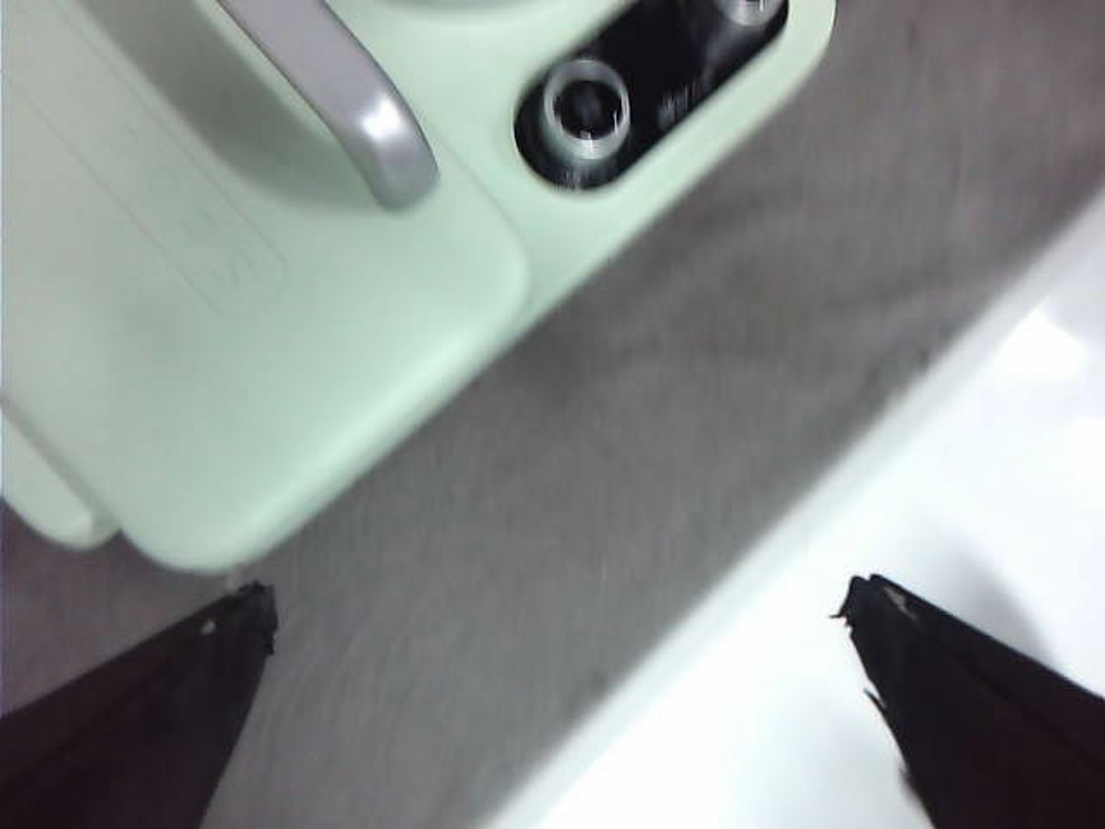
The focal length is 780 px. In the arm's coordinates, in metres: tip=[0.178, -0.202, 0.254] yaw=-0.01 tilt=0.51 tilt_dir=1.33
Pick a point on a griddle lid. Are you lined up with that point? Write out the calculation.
Griddle lid: at (227, 311)
Where the gripper would land: (504, 553)
Offset right in the picture ~ -0.095 m
Offset up in the picture ~ 0.083 m
Picture right, in the arm's axes = (cos(yaw), sin(yaw)) = (cos(-0.01), sin(-0.01)) = (1.000, -0.010)
Picture up, in the arm's axes = (-sin(yaw), cos(yaw)) = (0.010, 1.000)
Move = offset right * picture right + offset up * picture up = -0.095 * (1.000, -0.010) + 0.083 * (0.010, 1.000) = (-0.094, 0.084) m
Target = tip + move = (0.178, -0.202) + (-0.094, 0.084) = (0.084, -0.118) m
Distance to move = sqrt((-0.094)**2 + 0.084**2) = 0.126 m
Lined up (within 0.02 m)? 0.126 >= 0.02, so no
